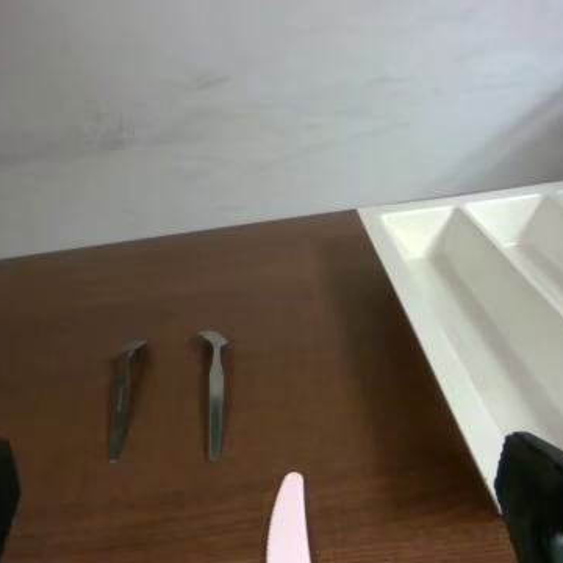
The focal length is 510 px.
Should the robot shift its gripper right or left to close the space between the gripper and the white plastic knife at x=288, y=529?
right
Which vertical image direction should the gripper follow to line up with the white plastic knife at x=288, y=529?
down
